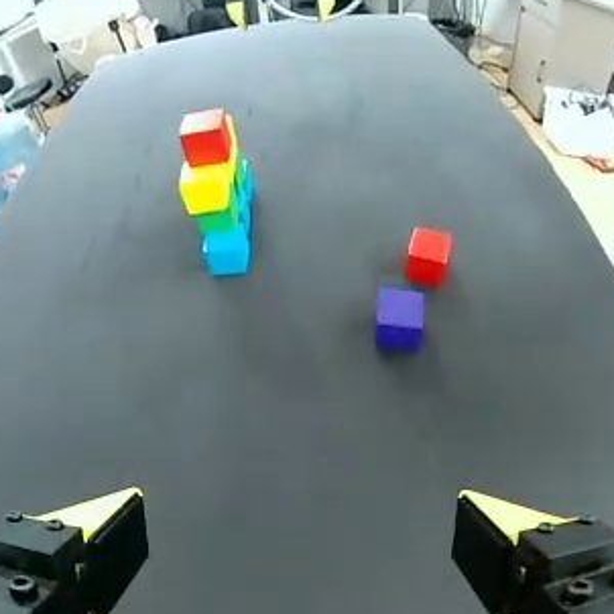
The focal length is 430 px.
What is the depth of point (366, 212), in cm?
36.9
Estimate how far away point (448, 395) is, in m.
0.274
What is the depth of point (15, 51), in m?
1.896
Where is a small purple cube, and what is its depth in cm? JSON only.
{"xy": [397, 301], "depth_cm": 28.0}
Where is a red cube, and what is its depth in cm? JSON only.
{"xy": [430, 244], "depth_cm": 30.4}
